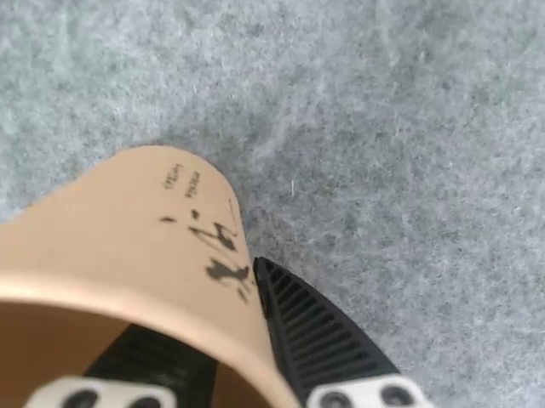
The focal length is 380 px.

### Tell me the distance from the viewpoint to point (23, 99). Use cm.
12.8

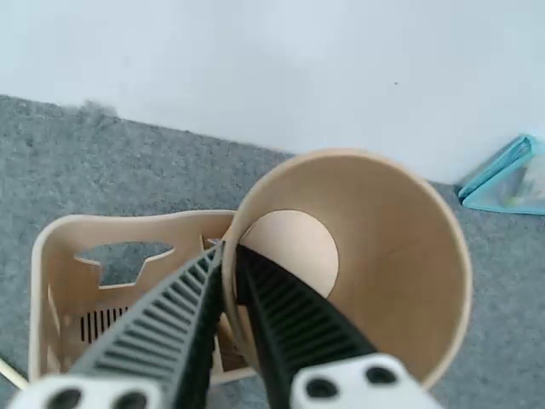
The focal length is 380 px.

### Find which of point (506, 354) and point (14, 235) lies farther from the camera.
point (506, 354)

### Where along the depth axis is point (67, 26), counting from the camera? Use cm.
30.5

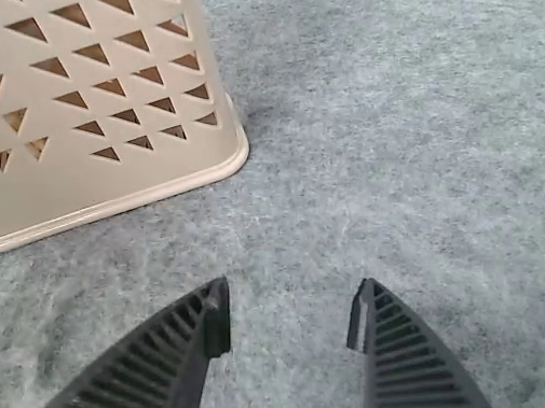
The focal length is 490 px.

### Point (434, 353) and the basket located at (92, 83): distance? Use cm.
16.7

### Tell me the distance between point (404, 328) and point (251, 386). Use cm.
8.1

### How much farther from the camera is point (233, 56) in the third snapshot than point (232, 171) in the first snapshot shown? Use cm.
16.8

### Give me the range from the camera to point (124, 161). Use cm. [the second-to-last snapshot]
37.4

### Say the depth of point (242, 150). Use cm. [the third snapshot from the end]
13.7

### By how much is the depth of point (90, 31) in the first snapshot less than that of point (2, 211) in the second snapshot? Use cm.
18.9

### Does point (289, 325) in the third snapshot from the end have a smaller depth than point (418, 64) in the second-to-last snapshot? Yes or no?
Yes.

